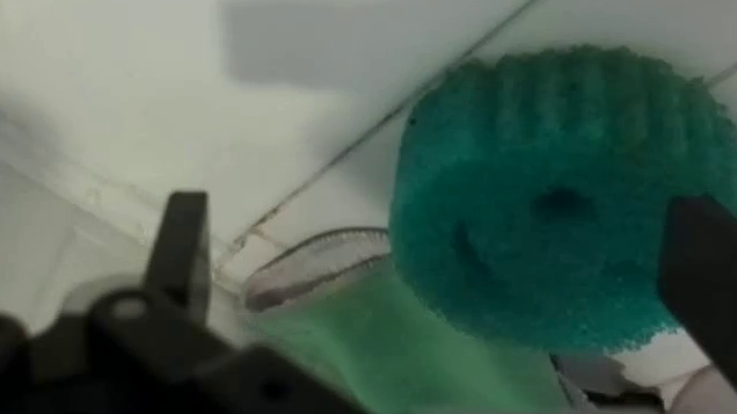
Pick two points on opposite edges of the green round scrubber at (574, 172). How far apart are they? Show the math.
Actual size ≈ 8.9 cm
Edges: (574, 48), (574, 350)
Apparent size = 350 − 48 = 302 px
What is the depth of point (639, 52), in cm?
23.3
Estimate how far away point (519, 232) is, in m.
0.23
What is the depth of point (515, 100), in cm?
22.5
